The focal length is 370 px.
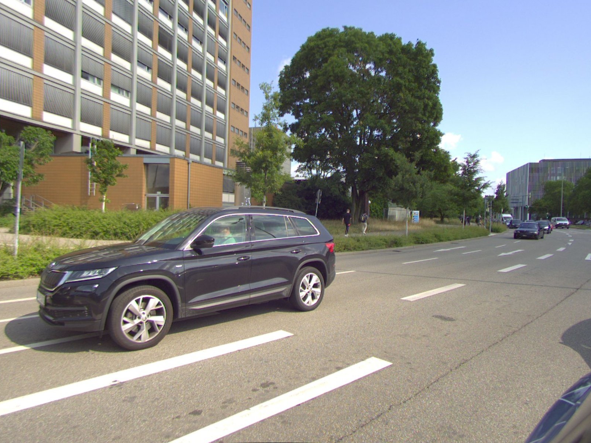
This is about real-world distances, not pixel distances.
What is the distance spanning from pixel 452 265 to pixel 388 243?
6876 millimetres

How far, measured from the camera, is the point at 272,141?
1352 cm

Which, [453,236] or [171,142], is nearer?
[453,236]

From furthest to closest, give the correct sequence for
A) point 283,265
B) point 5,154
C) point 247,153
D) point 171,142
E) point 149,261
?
point 171,142 → point 5,154 → point 247,153 → point 283,265 → point 149,261

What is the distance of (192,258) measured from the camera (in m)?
4.46

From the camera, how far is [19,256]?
8.24 m

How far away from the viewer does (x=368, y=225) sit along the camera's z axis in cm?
3375

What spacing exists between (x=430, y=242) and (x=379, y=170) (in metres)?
8.75

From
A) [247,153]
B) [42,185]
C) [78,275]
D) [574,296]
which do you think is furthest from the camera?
[42,185]

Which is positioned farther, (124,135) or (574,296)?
(124,135)

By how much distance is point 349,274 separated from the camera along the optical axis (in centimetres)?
1018

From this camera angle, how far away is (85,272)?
4.03 m

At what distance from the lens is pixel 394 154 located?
2845 cm

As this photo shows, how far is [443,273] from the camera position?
35.0ft

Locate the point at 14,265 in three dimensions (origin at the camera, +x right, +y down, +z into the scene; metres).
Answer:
(-6.25, 0.95, 7.83)

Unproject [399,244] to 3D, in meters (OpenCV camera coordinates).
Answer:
(5.57, 1.18, 20.12)

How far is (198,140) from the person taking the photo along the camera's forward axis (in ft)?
163

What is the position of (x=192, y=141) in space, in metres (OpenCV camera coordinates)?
(-13.74, -10.23, 47.88)

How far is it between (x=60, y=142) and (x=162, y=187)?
11.2 m

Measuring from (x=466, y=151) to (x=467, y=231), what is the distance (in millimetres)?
6654

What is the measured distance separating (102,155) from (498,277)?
1900 cm

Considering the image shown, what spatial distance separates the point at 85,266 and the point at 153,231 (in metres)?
1.85
